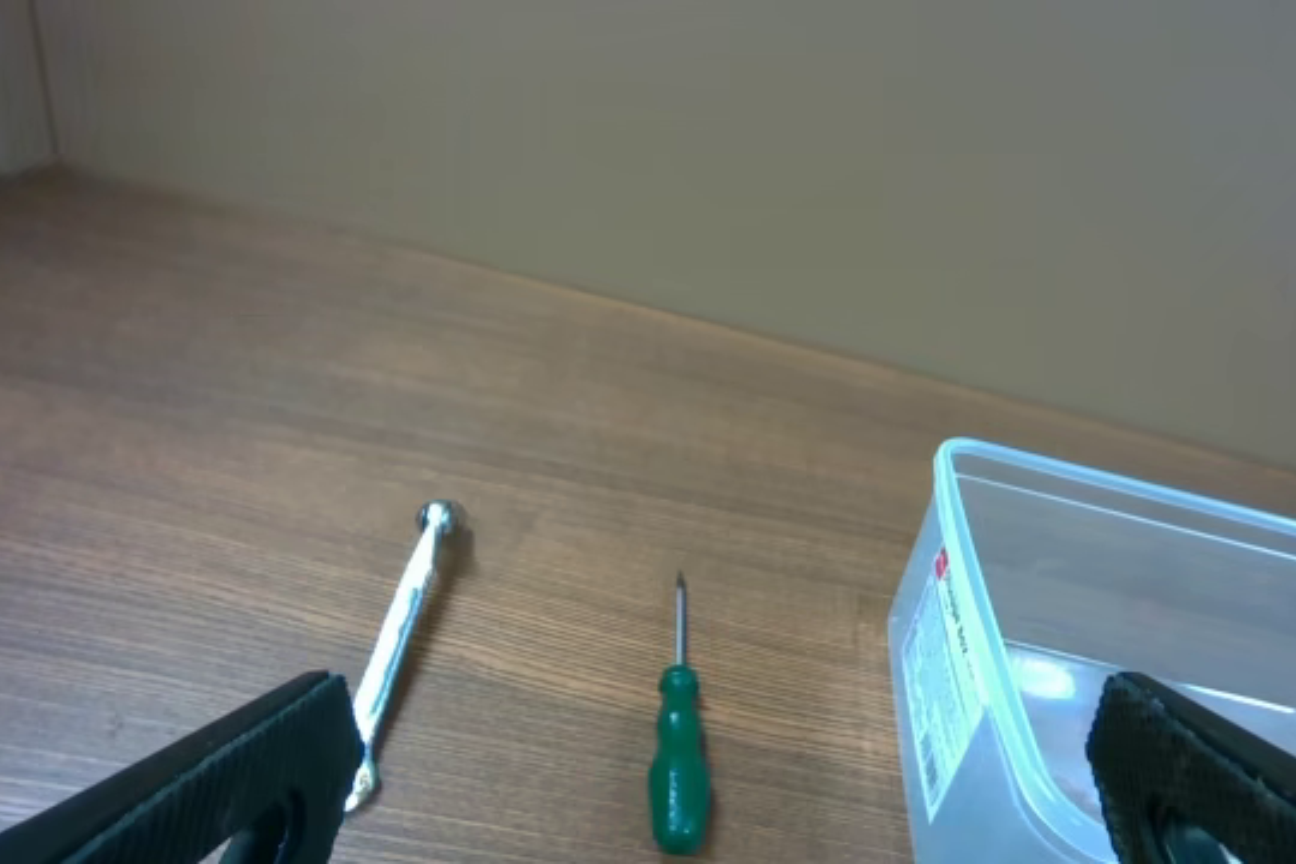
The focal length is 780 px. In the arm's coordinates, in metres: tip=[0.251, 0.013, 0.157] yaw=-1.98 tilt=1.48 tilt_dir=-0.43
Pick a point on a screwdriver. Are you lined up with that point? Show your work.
Screwdriver: pixel (678, 769)
Spot straight below the gripper: below the picture
Error right in the picture ≈ 0.018 m
Error up in the picture ≈ 0.101 m
Picture right, in the arm's axes = (cos(yaw), sin(yaw)) = (cos(-1.98), sin(-1.98)) = (-0.398, -0.917)
Picture up, in the arm's axes = (-sin(yaw), cos(yaw)) = (0.917, -0.398)
Move = error right × picture right + error up × picture up = 0.018 × (-0.398, -0.917) + 0.101 × (0.917, -0.398) = (0.085, -0.057) m
Goal = tip + move = (0.251, 0.013) + (0.085, -0.057) = (0.336, -0.044) m
Length of the move = √(0.085² + (-0.057)²) = 0.102 m
Lined up (within 0.02 m)? 0.102 ≥ 0.02, so no
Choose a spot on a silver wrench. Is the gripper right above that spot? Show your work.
Silver wrench: pixel (438, 517)
Spot straight below the gripper: below the picture
Error right in the picture ≈ -0.094 m
Error up in the picture ≈ 0.202 m
Picture right, in the arm's axes = (cos(yaw), sin(yaw)) = (cos(-1.98), sin(-1.98)) = (-0.398, -0.917)
Picture up, in the arm's axes = (-sin(yaw), cos(yaw)) = (0.917, -0.398)
Move = error right × picture right + error up × picture up = -0.094 × (-0.398, -0.917) + 0.202 × (0.917, -0.398) = (0.223, 0.006) m
Goal = tip + move = (0.251, 0.013) + (0.223, 0.006) = (0.474, 0.019) m
Length of the move = √(0.223² + 0.006²) = 0.223 m
Lined up (within 0.02 m)? 0.223 ≥ 0.02, so no
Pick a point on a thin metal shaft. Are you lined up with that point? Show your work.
Thin metal shaft: pixel (685, 608)
Spot straight below the gripper: below the picture
Error right in the picture ≈ 0.018 m
Error up in the picture ≈ 0.191 m
Picture right, in the arm's axes = (cos(yaw), sin(yaw)) = (cos(-1.98), sin(-1.98)) = (-0.398, -0.917)
Picture up, in the arm's axes = (-sin(yaw), cos(yaw)) = (0.917, -0.398)
Move = error right × picture right + error up × picture up = 0.018 × (-0.398, -0.917) + 0.191 × (0.917, -0.398) = (0.168, -0.093) m
Goal = tip + move = (0.251, 0.013) + (0.168, -0.093) = (0.419, -0.080) m
Length of the move = √(0.168² + (-0.093)²) = 0.192 m
Lined up (within 0.02 m)? 0.192 ≥ 0.02, so no
